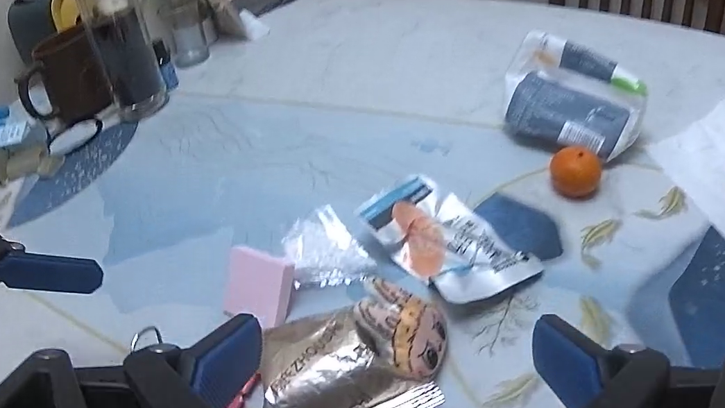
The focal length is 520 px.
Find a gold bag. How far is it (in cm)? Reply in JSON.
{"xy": [341, 386], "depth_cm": 22.7}
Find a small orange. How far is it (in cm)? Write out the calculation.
Position in the image: (575, 171)
Edges: (575, 146), (575, 200)
Size in the image = 200 - 146 = 54 px
Real size ≈ 3.8 cm
Depth = focal length * real size / size in the image = 520 * 3.8 / 54 = 36.6 cm
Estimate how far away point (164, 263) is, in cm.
34.7
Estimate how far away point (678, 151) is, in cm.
37.9
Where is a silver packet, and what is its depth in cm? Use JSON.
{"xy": [447, 241], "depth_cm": 31.6}
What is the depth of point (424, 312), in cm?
25.7
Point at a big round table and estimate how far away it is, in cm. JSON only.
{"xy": [341, 54], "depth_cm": 57.6}
